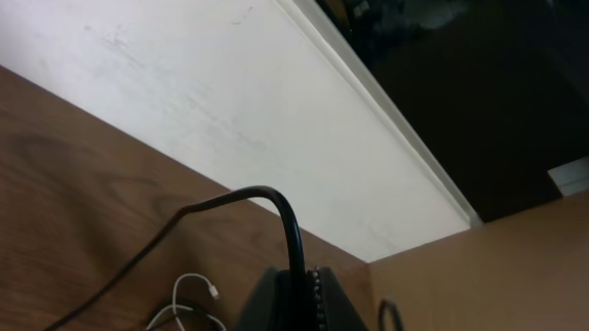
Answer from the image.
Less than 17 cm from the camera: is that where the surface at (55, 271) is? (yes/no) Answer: no
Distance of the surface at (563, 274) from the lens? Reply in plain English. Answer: The surface at (563, 274) has a depth from the camera of 77.6 cm.
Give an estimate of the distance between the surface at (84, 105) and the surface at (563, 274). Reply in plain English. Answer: The real-world distance between the surface at (84, 105) and the surface at (563, 274) is approximately 106.6 cm.
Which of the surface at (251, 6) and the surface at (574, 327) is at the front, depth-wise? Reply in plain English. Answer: In this photo, of the surface at (251, 6) and the surface at (574, 327), the one closer to the camera is the surface at (251, 6).
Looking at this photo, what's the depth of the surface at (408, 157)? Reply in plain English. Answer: The z-distance from the camera to the surface at (408, 157) is 68.5 cm.
